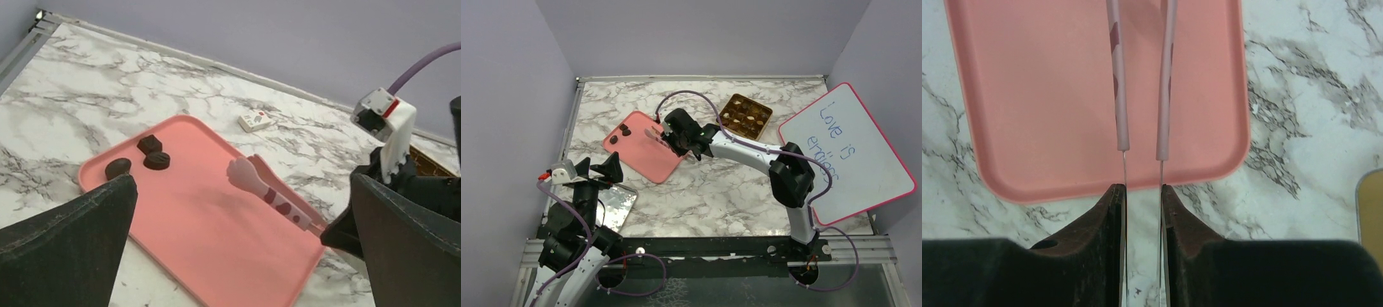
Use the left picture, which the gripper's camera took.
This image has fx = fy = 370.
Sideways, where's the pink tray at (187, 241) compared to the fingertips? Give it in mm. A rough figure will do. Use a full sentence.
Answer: Measured left/right from the fingertips, the pink tray at (187, 241) sits 82 mm left.
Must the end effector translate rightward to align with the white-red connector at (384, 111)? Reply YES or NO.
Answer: YES
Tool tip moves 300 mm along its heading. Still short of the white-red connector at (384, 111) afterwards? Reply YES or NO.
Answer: NO
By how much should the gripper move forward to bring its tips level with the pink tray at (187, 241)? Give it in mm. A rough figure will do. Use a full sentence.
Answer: To be level with the pink tray at (187, 241), the gripper must still advance 107 mm.
